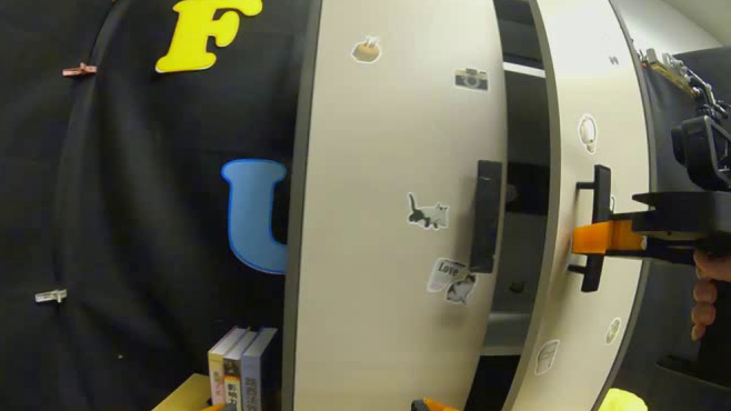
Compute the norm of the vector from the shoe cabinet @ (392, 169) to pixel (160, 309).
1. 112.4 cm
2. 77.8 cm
2. 77.8 cm
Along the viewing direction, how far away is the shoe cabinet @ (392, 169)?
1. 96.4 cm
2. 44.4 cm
2. 44.4 cm
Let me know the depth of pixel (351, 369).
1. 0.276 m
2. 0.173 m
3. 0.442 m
3. 0.442 m
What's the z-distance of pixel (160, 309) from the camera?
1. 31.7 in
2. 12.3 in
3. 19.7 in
1. 31.7 in
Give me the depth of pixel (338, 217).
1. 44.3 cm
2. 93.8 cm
1. 44.3 cm
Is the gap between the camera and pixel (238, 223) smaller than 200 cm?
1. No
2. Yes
2. Yes
